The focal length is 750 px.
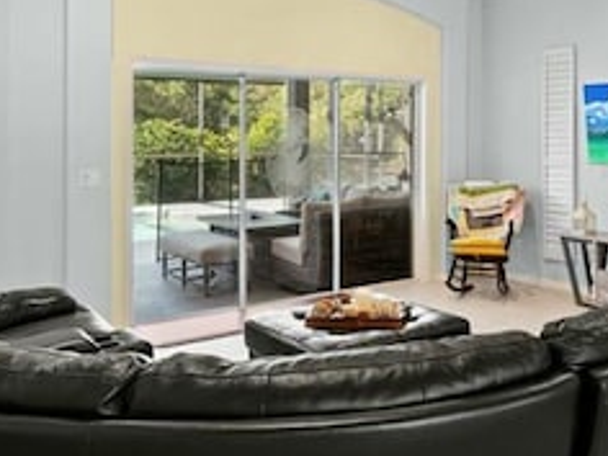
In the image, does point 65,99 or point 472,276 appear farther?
point 472,276

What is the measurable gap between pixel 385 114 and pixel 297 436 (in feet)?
18.4

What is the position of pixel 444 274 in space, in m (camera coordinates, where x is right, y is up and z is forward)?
(1.40, -0.45, 7.38)

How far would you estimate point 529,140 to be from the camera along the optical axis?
6.90m

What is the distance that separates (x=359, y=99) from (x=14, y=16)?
2.84 m

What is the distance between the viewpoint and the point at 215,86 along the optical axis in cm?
612

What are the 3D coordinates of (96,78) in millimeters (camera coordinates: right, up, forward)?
(-1360, 1055, 5538)

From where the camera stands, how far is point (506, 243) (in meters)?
6.51

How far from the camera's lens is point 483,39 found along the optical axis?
732 cm

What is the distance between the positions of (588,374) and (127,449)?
1.10 m

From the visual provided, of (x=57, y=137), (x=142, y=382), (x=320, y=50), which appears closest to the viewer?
(x=142, y=382)

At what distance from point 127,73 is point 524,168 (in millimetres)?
3609

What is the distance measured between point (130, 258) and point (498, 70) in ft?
12.4

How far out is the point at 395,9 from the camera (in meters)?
6.76

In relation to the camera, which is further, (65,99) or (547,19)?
(547,19)

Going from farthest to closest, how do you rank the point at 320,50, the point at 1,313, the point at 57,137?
the point at 320,50 → the point at 57,137 → the point at 1,313

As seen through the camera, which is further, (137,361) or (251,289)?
(251,289)

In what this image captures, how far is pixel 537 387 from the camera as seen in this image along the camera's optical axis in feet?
6.00

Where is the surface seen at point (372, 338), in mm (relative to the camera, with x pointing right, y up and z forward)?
(361, -532, 3823)

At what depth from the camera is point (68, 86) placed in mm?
5442

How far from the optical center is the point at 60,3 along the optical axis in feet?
17.6

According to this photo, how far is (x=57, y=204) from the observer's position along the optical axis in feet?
18.1

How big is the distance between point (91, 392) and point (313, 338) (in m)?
2.19
